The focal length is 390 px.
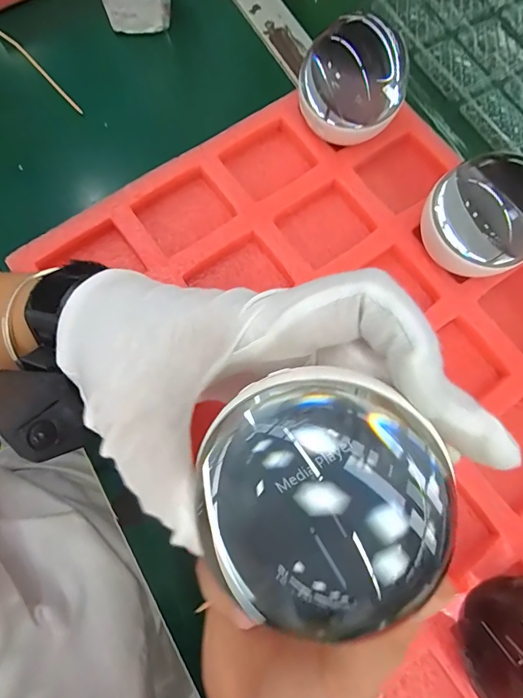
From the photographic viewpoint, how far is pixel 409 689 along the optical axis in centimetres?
22.5

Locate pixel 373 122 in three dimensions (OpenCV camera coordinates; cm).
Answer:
(8.2, -16.6, 30.0)

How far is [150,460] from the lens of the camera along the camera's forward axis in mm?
124

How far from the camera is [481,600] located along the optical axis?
21.7 centimetres

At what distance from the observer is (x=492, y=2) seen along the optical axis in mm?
425

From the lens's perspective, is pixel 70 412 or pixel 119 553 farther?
pixel 119 553

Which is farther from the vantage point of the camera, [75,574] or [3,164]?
[3,164]

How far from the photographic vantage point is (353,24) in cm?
27.6

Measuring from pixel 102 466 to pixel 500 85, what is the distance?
49.3 cm

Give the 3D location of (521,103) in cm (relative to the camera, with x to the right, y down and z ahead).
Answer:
(24.6, -23.1, 39.1)

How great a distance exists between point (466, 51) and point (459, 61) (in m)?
0.016

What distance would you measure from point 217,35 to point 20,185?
385 millimetres

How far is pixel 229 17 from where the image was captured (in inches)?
15.66

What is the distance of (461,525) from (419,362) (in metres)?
0.205

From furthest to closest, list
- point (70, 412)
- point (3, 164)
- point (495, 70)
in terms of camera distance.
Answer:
point (3, 164) > point (495, 70) > point (70, 412)

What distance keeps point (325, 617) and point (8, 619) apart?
206 mm

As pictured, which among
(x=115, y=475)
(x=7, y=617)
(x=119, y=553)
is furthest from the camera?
(x=119, y=553)

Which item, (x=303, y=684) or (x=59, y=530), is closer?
(x=303, y=684)

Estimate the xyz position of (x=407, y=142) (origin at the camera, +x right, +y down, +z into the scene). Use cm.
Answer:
(11.9, -16.8, 33.3)

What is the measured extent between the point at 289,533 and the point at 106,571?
253 mm

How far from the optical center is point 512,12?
0.421 m

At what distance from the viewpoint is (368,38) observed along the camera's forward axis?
27.9cm

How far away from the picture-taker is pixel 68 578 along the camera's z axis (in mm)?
267
